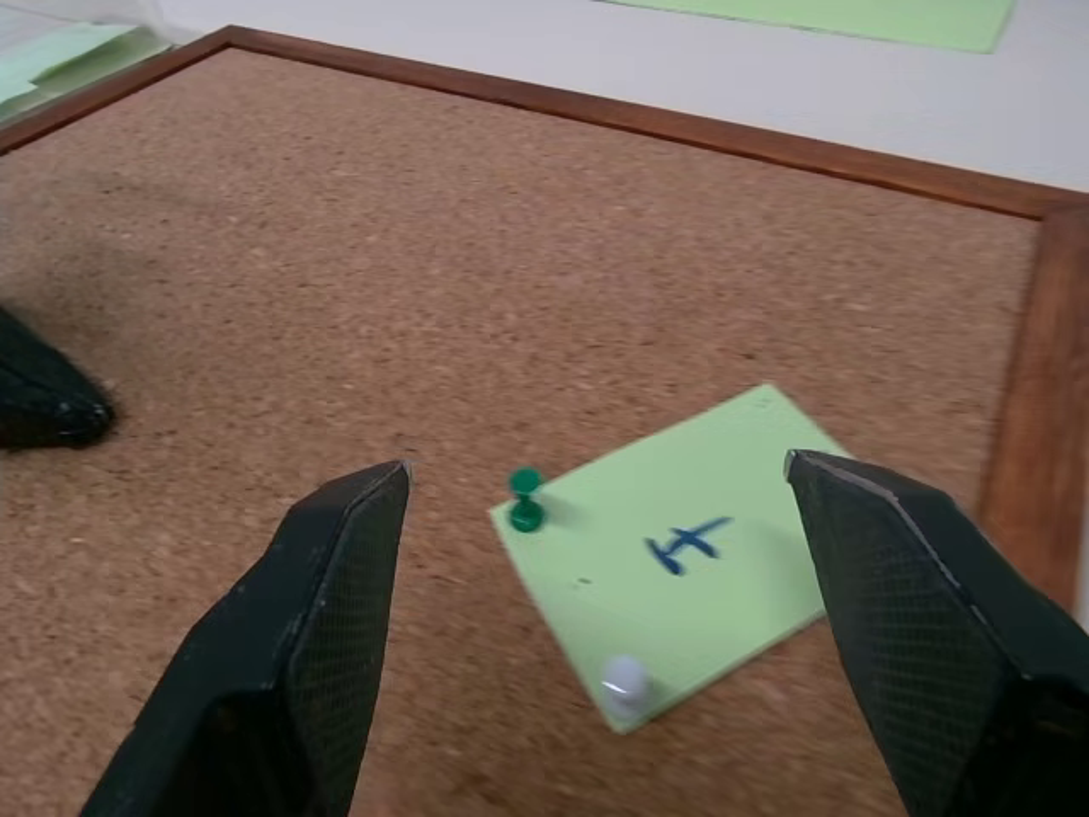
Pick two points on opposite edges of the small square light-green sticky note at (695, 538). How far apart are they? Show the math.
Real size ≈ 5.0 cm
Edge pixels: (638, 441), (761, 650)
Apparent size = √((761 - 638)² + (650 - 441)²) = 243 px
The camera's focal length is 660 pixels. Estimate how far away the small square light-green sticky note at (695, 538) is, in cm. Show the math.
Depth = focal length · real size / apparent size = 660 · 5.0 / 243 = 13.6 cm
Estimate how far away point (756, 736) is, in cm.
10.6
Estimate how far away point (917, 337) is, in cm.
16.4
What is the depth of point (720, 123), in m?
0.237
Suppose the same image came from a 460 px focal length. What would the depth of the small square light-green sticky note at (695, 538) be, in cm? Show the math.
Depth = focal length · real size / apparent size = 460 · 5.0 / 243 = 9.5 cm
